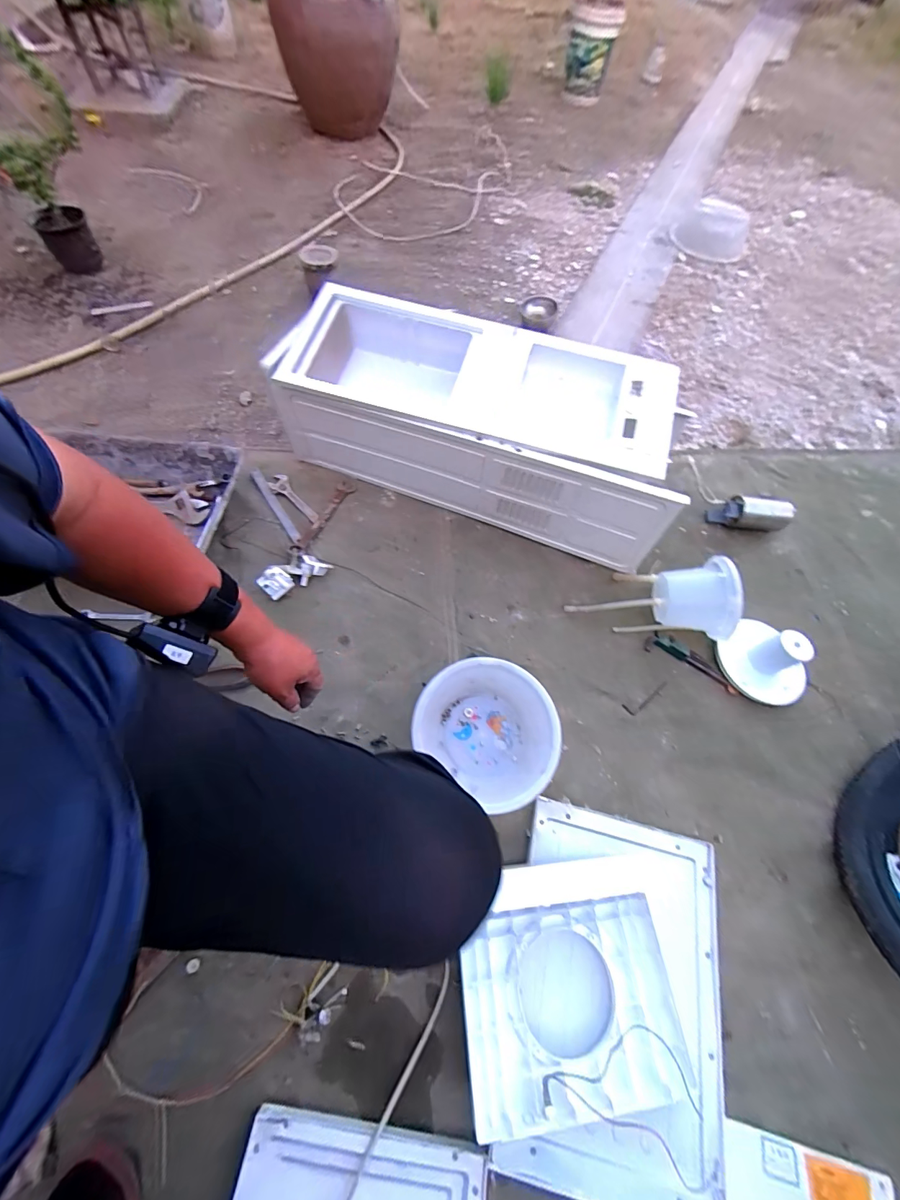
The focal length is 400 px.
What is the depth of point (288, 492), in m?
0.983
